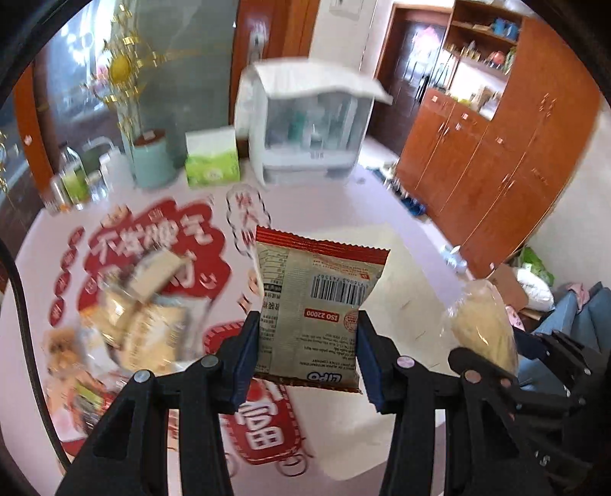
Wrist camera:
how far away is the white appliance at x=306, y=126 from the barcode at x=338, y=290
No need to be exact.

~45 cm.

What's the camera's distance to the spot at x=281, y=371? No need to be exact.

~10 cm.

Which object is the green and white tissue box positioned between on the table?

The teal container and the white cabinet-like appliance

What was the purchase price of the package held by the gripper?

The photo does not show what was paid for the package, so its purchase price cannot be determined.

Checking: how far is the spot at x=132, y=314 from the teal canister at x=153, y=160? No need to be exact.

~36 cm.

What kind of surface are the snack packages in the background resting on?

They are resting on a table with a pale covering decorated with red Chinese characters.

